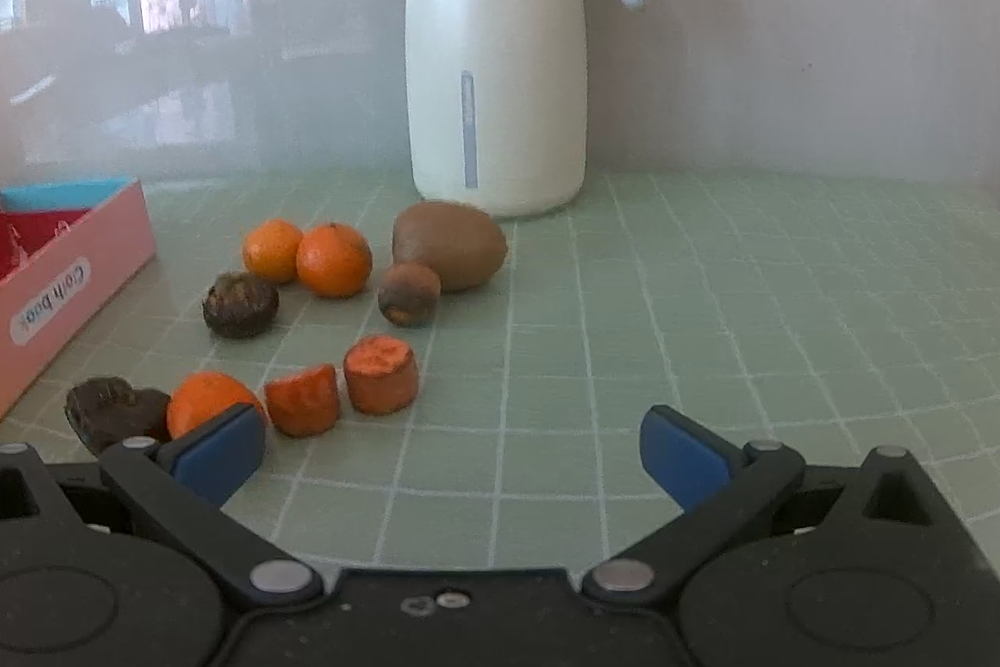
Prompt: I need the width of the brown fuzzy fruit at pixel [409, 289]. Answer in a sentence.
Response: I'd say 30 mm.

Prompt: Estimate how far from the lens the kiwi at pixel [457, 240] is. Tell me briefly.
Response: 300 mm.

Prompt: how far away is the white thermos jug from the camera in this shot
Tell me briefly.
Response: About 338 mm from the camera.

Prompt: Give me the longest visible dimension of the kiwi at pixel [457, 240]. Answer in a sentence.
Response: I'd say 60 mm.

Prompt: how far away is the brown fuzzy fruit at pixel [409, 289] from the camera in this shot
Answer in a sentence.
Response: It's about 281 mm away.

